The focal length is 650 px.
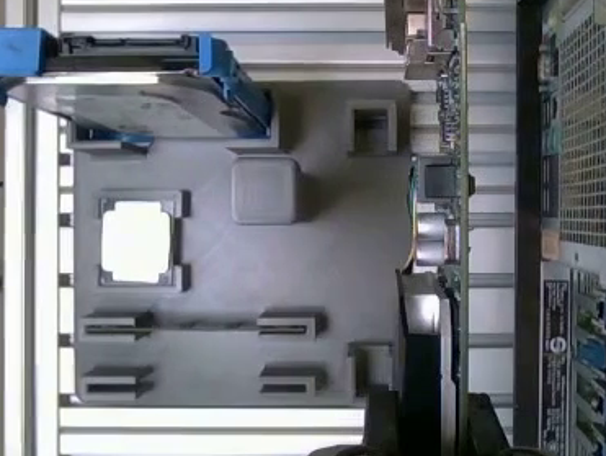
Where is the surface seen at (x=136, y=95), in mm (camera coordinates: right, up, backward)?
(-74, 60, -300)

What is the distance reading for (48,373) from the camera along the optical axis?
0.446 metres

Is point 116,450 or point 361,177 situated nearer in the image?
point 361,177

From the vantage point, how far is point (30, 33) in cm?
27.3

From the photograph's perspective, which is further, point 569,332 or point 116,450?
point 116,450

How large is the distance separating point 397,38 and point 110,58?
5.74 inches

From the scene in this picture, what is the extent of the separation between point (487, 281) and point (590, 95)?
154mm

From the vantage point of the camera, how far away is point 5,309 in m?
0.448

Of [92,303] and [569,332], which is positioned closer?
[569,332]

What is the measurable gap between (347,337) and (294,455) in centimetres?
8.6

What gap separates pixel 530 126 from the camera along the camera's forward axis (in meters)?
0.382

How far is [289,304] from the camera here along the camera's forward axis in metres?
0.419

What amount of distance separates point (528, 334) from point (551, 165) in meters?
0.106

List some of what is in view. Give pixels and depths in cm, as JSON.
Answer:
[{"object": "gpu", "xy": [432, 290], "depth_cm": 15.5}]

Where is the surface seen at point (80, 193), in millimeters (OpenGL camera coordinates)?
(-141, 22, -433)

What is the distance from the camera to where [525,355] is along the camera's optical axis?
391mm

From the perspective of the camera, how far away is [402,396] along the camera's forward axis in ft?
0.493

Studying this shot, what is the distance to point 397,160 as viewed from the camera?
0.409m
